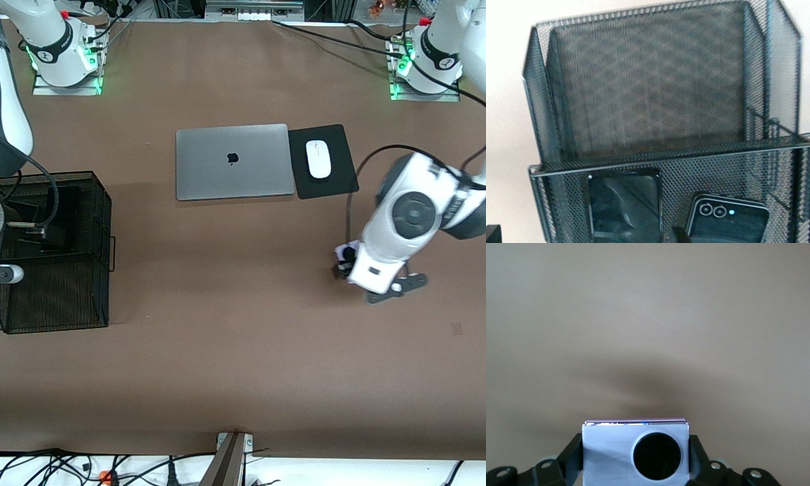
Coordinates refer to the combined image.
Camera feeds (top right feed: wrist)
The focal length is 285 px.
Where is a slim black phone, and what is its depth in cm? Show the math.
Position in the image: (625, 235)
Edges: (593, 238), (661, 237)
Apparent size = sqrt((661 - 593)^2 + (238 - 237)^2) = 68 px
Actual size: about 6.9 cm
Distance = focal length * actual size / apparent size = 285 * 6.9 / 68 = 28.9 cm
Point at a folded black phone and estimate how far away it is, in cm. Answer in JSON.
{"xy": [727, 231], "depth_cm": 27.5}
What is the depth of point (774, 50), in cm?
28.3
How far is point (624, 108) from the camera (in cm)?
38.9
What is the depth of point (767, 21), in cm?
29.0
